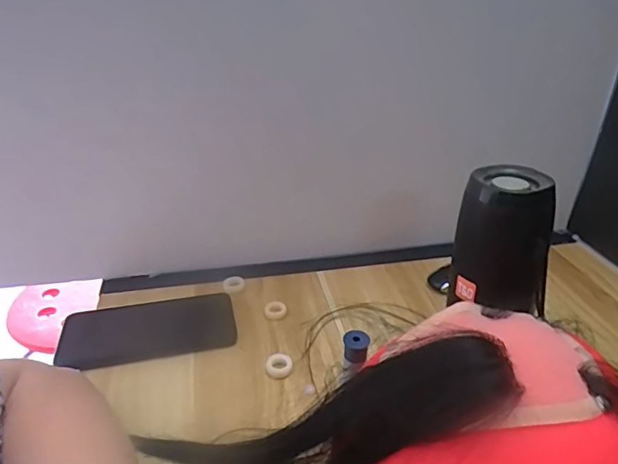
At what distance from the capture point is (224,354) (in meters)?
0.449

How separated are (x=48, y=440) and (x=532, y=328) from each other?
307 millimetres

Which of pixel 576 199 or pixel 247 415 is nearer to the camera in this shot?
pixel 247 415

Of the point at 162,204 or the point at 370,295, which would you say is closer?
the point at 162,204

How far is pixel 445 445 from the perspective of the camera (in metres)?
0.254

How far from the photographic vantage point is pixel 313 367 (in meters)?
0.440

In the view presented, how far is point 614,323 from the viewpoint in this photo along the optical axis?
48.3 centimetres

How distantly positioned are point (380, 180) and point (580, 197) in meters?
0.282

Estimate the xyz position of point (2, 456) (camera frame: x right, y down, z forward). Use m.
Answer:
(-0.179, 0.131, 0.281)

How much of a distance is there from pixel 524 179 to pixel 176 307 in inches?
14.21

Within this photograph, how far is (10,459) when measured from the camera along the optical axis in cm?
28.3

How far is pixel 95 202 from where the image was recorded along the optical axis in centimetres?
45.0

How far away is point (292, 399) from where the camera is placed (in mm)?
404

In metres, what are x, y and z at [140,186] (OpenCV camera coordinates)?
(-0.150, -0.041, 0.429)

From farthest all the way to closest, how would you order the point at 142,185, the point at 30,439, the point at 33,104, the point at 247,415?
the point at 142,185
the point at 247,415
the point at 33,104
the point at 30,439

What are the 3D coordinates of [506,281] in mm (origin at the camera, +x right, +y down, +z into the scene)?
(153, 38, 371)

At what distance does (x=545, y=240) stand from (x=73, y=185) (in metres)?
0.394

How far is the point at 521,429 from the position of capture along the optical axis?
248 mm

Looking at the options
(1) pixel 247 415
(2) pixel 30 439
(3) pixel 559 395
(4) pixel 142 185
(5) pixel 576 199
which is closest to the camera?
(3) pixel 559 395

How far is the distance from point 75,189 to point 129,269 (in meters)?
0.148

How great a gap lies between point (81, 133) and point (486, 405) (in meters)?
0.321

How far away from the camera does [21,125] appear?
358 millimetres

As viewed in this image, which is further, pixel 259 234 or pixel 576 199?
pixel 576 199
